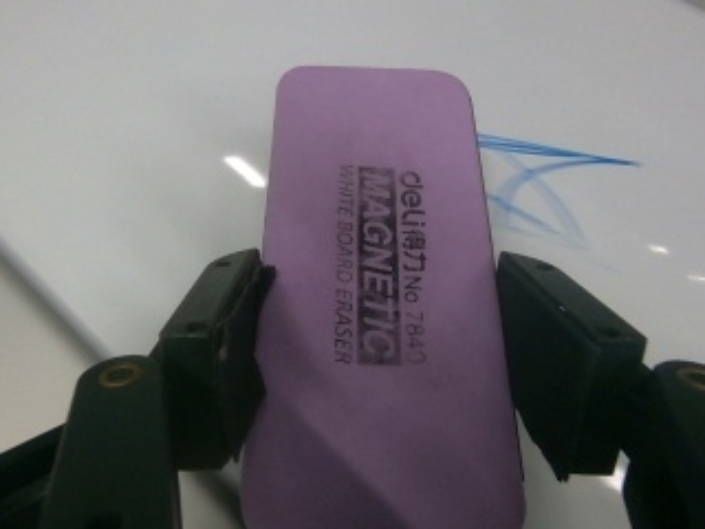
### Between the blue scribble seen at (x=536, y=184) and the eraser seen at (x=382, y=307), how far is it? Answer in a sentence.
My estimate is 8.7 cm.

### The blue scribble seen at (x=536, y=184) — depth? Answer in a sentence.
It's roughly 15.0 cm from the lens.

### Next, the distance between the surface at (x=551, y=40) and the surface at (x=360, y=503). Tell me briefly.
About 17.2 cm apart.

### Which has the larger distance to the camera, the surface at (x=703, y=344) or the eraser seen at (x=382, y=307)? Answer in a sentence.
The surface at (x=703, y=344) lies farther out.

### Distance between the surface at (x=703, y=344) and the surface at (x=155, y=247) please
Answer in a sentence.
They're about 15.2 cm apart.

